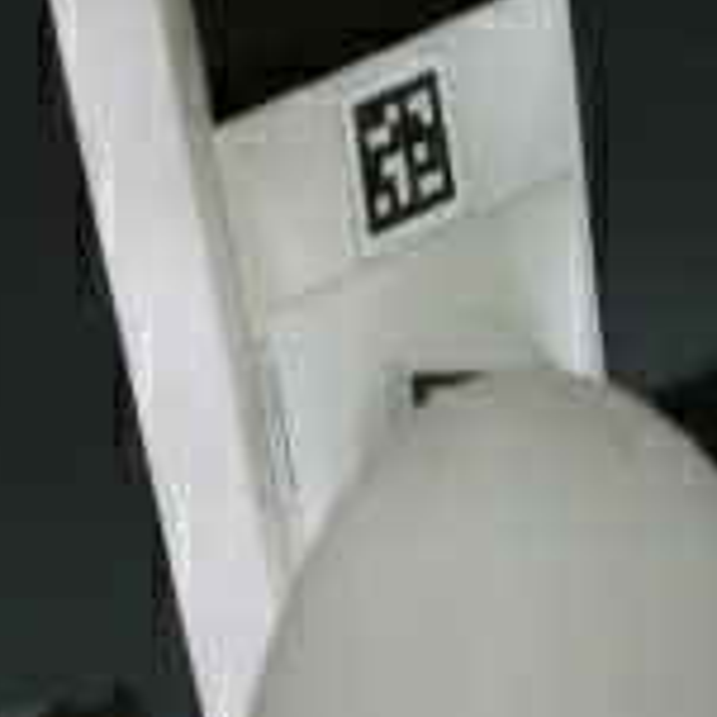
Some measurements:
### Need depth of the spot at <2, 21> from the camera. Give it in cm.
18.3 cm

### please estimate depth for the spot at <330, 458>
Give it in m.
0.131 m

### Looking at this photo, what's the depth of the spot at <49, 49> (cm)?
18.3 cm

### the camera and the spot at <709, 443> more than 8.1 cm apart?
yes

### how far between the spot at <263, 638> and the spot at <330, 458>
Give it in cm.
5.2 cm

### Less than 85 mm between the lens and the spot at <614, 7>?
no

